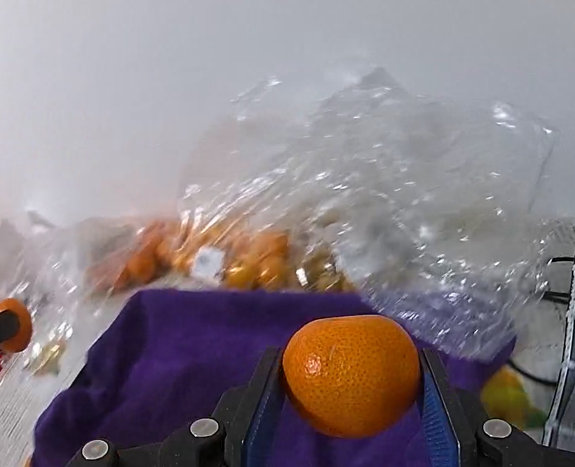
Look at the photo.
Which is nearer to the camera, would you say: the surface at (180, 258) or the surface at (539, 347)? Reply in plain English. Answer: In the depth comparison of the surface at (180, 258) and the surface at (539, 347), the closer one is the surface at (539, 347).
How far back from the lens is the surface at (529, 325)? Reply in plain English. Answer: The distance from the camera to the surface at (529, 325) is 24.3 centimeters.
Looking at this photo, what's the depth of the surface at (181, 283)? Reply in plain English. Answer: Seen from the camera, the surface at (181, 283) lies at a depth of 45.2 centimeters.
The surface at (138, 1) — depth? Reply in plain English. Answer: Seen from the camera, the surface at (138, 1) lies at a depth of 39.9 centimeters.
